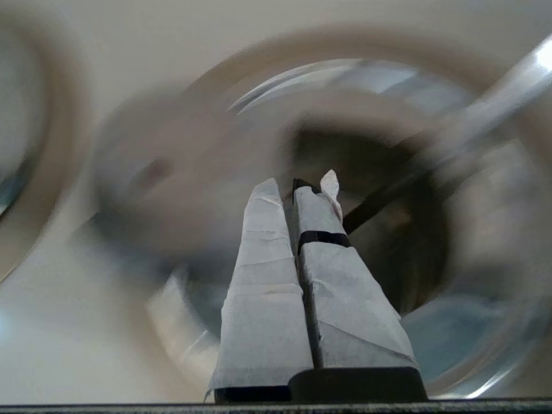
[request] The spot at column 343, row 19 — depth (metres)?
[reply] 0.308 m
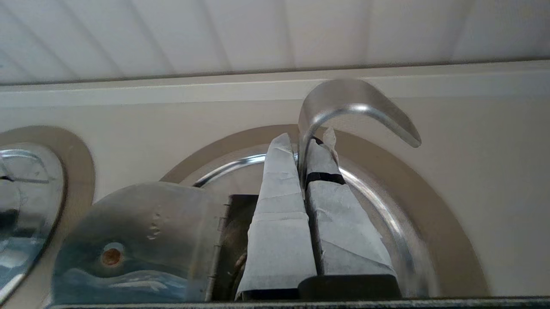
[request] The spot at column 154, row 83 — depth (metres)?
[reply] 0.353 m
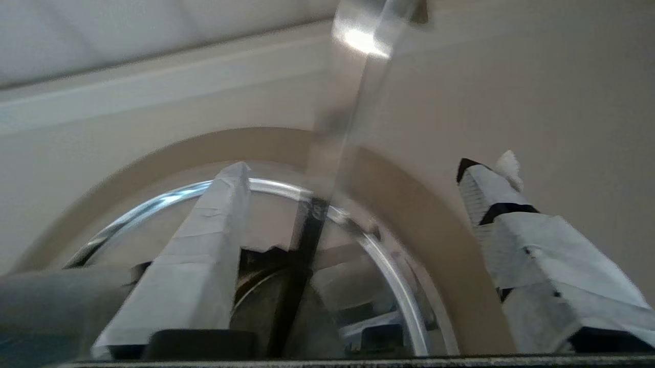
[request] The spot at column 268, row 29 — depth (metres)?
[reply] 0.241 m
